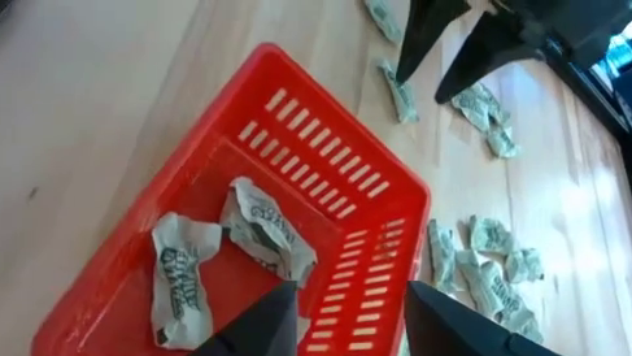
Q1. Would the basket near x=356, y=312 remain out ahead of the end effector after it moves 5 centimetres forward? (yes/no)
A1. yes

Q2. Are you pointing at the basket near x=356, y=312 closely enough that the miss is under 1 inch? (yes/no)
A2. no

